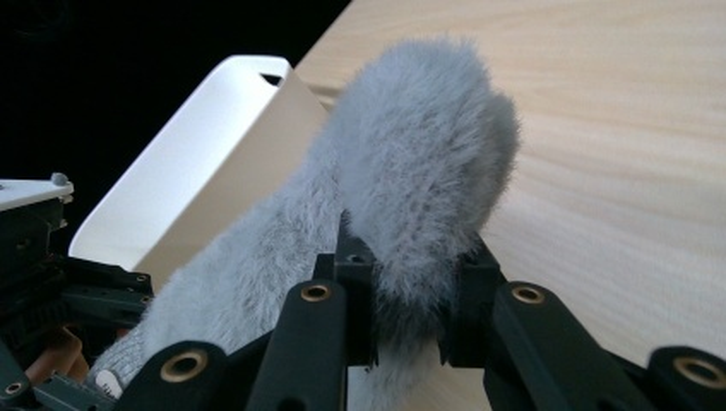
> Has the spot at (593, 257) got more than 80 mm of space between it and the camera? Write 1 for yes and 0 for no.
1
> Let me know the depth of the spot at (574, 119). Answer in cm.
About 24 cm from the camera.
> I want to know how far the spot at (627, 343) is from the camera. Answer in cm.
16 cm, roughly.
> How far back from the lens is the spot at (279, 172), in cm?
Somewhere near 32 cm.
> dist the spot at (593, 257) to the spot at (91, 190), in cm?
Estimated: 111 cm.
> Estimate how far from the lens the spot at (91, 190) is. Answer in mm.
941 mm, roughly.
